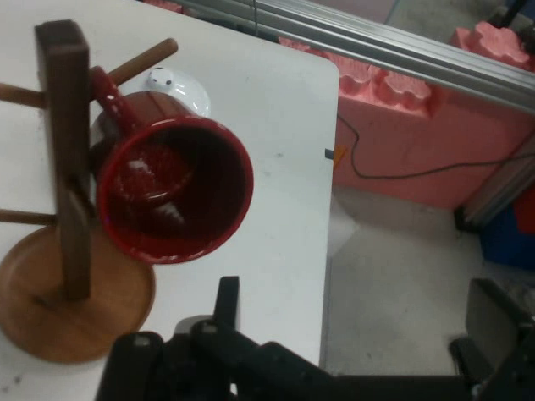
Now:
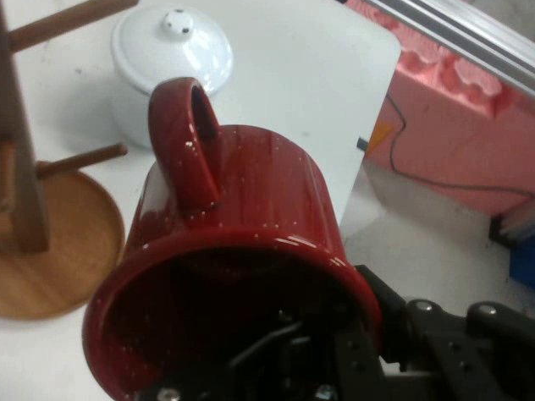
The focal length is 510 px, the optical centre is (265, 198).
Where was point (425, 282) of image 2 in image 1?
[412, 281]
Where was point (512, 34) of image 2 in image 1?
[427, 42]
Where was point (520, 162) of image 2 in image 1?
[464, 152]
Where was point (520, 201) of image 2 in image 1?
[474, 188]
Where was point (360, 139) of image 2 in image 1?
[326, 149]
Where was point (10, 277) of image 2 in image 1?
[60, 327]
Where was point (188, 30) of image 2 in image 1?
[170, 82]
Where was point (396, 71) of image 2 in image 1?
[337, 96]
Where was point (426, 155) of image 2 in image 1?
[381, 165]
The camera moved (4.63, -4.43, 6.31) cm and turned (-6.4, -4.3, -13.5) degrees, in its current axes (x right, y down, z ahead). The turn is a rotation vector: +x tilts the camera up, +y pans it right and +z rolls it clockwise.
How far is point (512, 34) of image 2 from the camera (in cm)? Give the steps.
Match in image 1: (427, 42)
Lens distortion: small
Without the rotation = (427, 42) rotated by (6.4, 4.3, 13.5) degrees = (519, 22)
Parallax in y = 22 - 34 = -12 px
Pixels from centre = 22 - 198 = -176 px
Depth = (focal length × move down - pixels from centre × move ahead) / parallax = (510 × (-4.43) - (-176) × 6.31) / (-12) = (-2259.3 - (-1110.56)) / (-12) = -1148.74 / (-12) = 95.7 cm
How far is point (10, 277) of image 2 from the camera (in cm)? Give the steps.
Match in image 1: (60, 327)
Lens distortion: small
Without the rotation = (60, 327) rotated by (6.4, 4.3, 13.5) degrees = (89, 221)
Parallax in x = 89 - 10 = 79 px
Pixels from centre = 89 - 265 = -176 px
Depth = (focal length × move right - pixels from centre × move ahead) / parallax = (510 × 4.63 - (-176) × 6.31) / 79 = (2361.3 - (-1110.56)) / 79 = 3471.86 / 79 = 43.9 cm
